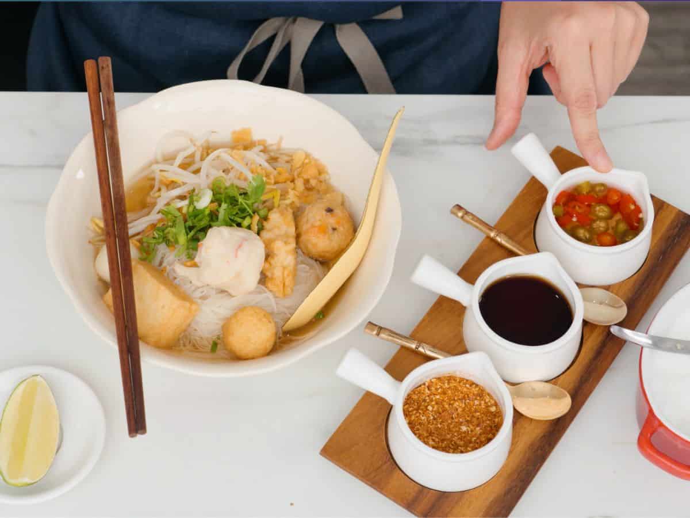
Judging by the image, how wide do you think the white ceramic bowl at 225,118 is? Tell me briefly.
The white ceramic bowl at 225,118 is approximately 21.8 cm in width.
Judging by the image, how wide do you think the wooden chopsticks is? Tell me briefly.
The wooden chopsticks is approximately 1.3 cm in width.
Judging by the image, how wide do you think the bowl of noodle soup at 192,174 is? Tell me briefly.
The bowl of noodle soup at 192,174 is approximately 22.3 cm in width.
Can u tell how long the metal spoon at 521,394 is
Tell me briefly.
From one end to the other, the metal spoon at 521,394 is roughly 13.1 cm.
